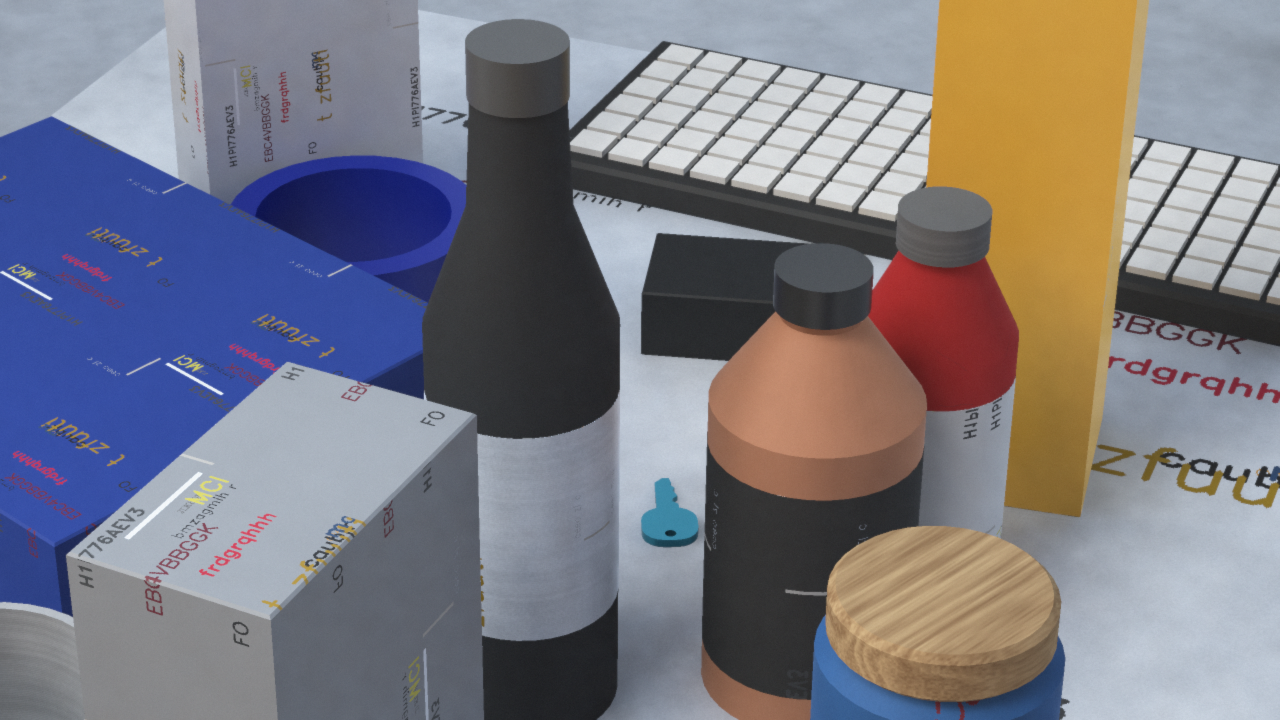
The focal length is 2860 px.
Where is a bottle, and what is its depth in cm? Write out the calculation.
Position in the image: (533, 385)
Opposite edges: (424, 369), (619, 369)
Size in pixels = 619 − 424 = 195 px
Real size ≈ 5.9 cm
Distance from the camera = focal length × real size ÷ size in pixels = 2860 × 5.9 ÷ 195 = 86.5 cm
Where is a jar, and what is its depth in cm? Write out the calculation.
Position in the image: (938, 631)
Opposite edges: (821, 623), (1058, 623)
Size in pixels = 1058 − 821 = 237 px
Real size ≈ 6.0 cm
Distance from the camera = focal length × real size ÷ size in pixels = 2860 × 6.0 ÷ 237 = 72.4 cm
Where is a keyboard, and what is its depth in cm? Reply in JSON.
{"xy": [875, 154], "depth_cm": 122.4}
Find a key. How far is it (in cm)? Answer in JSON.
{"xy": [668, 519], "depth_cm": 101.4}
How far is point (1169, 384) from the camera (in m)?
1.10
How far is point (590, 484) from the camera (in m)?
0.87
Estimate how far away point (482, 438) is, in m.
0.85
